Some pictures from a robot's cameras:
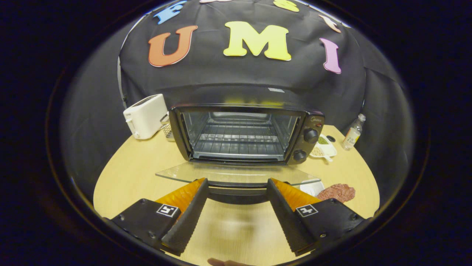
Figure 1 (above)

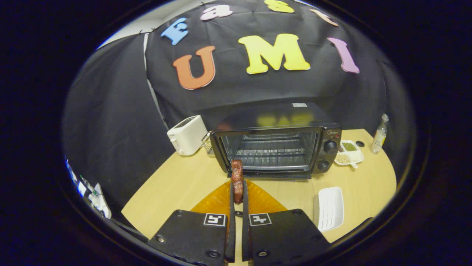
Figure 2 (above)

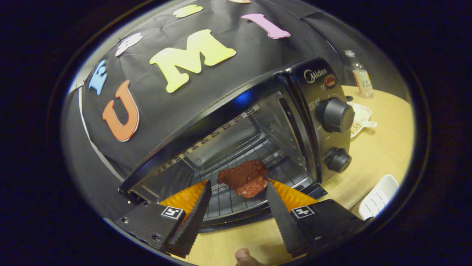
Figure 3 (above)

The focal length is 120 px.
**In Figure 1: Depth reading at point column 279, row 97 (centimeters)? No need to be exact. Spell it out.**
twenty-eight centimetres

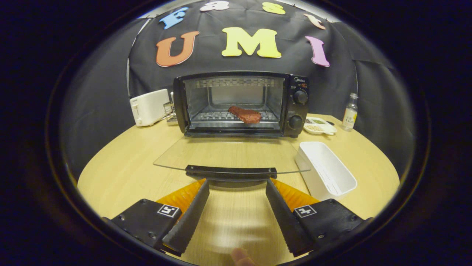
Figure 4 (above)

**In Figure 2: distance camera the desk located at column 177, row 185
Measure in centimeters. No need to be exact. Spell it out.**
thirty-eight centimetres

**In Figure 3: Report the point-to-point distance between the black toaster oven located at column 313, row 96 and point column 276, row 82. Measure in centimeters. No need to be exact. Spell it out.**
three centimetres

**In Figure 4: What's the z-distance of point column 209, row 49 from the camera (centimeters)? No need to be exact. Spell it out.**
fifty centimetres

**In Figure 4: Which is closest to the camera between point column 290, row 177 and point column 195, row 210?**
point column 195, row 210

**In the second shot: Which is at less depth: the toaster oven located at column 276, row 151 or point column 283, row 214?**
point column 283, row 214

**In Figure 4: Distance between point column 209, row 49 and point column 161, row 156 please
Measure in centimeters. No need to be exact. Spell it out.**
sixty-nine centimetres

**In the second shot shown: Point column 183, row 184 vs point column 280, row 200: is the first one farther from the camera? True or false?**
true

